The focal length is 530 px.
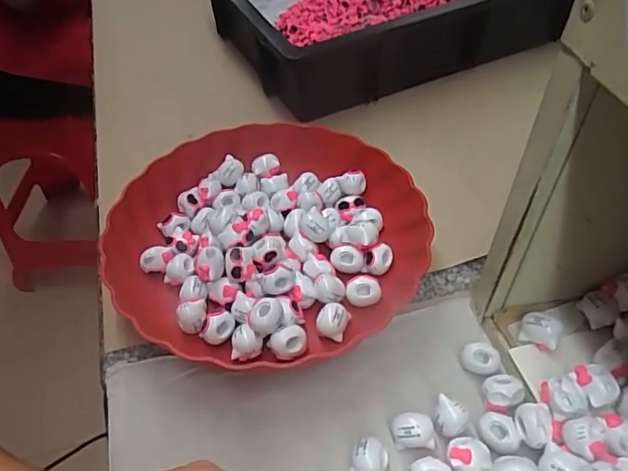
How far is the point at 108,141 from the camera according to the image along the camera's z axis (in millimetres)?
1059

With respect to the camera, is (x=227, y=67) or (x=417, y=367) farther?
(x=227, y=67)

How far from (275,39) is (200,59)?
453 mm

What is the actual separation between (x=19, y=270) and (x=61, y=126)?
423 mm

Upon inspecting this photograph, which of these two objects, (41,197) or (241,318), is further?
(41,197)

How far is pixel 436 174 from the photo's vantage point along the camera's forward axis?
1.992ft

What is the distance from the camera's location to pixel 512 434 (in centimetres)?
33.3

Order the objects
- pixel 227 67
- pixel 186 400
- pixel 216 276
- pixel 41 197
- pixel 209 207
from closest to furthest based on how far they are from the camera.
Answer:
pixel 186 400 → pixel 216 276 → pixel 209 207 → pixel 227 67 → pixel 41 197

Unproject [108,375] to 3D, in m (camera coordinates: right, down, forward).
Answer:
(-0.146, 0.100, 0.370)

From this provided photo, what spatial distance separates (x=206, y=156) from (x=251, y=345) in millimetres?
189

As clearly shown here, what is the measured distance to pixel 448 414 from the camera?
1.103 ft

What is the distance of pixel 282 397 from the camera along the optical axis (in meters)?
0.362

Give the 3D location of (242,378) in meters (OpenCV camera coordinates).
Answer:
(-0.051, 0.101, 0.374)

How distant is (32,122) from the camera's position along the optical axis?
3.309 ft

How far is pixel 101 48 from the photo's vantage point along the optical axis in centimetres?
97.2

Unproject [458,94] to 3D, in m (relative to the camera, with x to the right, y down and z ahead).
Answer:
(0.163, -0.161, 0.618)

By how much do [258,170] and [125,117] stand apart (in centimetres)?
66.9

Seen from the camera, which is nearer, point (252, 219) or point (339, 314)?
point (339, 314)

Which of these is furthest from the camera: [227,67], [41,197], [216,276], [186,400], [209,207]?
[41,197]

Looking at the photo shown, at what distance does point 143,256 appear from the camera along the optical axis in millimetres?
417

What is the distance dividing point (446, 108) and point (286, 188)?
0.243 meters

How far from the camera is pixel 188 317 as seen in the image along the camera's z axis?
1.245 feet

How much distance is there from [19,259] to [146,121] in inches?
19.29
